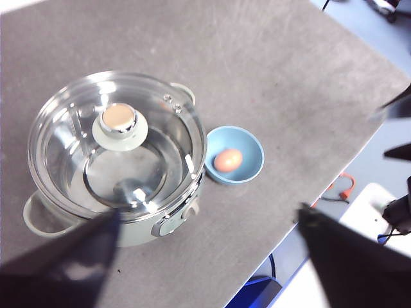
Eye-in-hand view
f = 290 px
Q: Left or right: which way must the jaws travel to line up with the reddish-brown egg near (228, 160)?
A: Right.
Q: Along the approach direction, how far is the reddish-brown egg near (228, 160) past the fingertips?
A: 0.387 m.
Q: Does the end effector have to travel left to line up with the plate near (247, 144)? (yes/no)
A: No.
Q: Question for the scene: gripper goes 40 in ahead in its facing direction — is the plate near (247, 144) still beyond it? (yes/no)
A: No.
